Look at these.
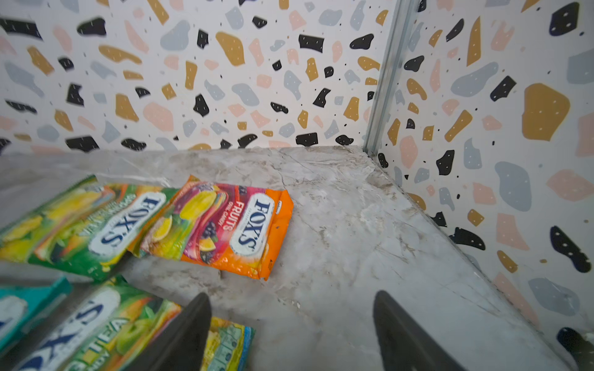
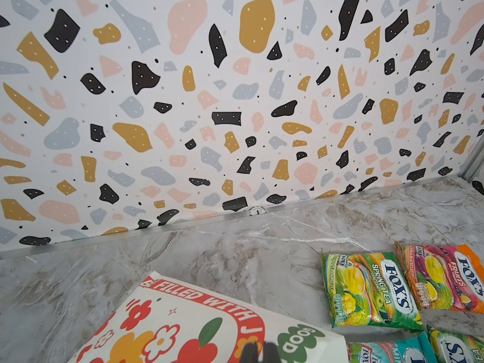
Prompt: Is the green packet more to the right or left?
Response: Right

